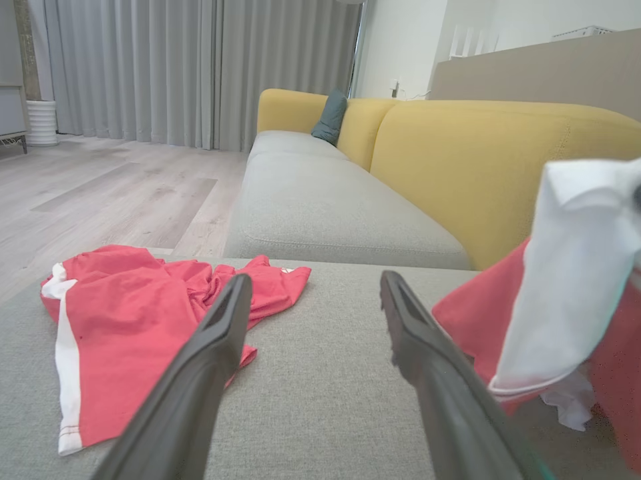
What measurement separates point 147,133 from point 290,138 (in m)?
2.10

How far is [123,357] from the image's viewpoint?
0.855 ft

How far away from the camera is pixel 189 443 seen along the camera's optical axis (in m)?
0.06

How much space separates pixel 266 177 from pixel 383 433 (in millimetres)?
922

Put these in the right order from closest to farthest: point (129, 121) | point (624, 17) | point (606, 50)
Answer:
point (606, 50) → point (624, 17) → point (129, 121)

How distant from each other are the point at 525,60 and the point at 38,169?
9.008 feet

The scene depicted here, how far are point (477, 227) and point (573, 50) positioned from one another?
65.5 centimetres

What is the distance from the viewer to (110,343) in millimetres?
272

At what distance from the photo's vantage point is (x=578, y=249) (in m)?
0.12

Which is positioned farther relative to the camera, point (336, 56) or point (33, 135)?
point (336, 56)

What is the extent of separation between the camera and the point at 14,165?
2082mm

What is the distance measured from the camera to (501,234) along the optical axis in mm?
737

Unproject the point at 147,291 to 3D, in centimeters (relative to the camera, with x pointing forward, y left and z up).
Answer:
(31.6, 17.1, -5.1)

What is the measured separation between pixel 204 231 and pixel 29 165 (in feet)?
5.33

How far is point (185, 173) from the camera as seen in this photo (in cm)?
242.0

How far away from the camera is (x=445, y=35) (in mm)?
1740

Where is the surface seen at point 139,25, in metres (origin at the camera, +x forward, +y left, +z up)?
(3.117, 1.743, 2.085)

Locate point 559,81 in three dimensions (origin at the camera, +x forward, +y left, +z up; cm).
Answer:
(99.9, -73.1, 48.7)

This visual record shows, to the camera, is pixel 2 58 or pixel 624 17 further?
pixel 2 58

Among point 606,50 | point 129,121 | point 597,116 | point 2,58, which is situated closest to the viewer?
point 597,116

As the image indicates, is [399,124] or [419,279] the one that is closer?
[419,279]

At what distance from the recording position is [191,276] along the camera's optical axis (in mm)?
357

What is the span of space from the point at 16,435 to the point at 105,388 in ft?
0.19
